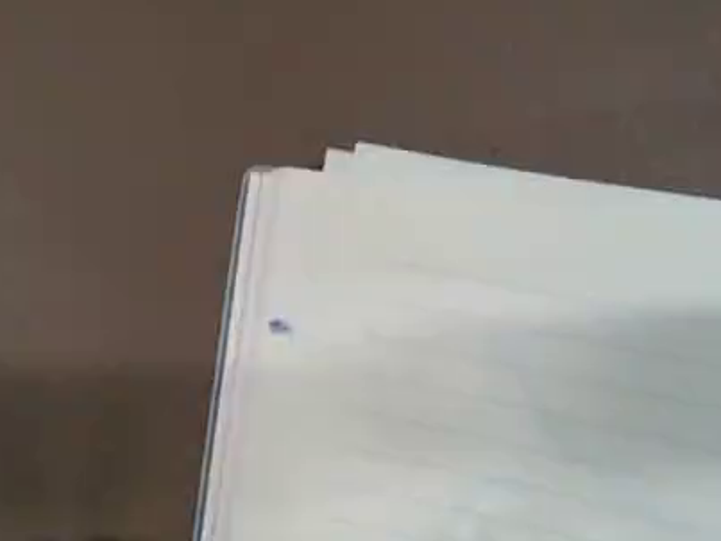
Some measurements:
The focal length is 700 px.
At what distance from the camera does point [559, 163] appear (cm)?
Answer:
about 15.4 centimetres
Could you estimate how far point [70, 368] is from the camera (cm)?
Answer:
about 15.1 centimetres
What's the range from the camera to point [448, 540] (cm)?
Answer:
about 14.3 centimetres
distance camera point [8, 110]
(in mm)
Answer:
about 156 millimetres
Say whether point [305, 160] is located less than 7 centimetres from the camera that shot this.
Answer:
nope
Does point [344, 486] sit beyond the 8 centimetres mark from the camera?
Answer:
yep
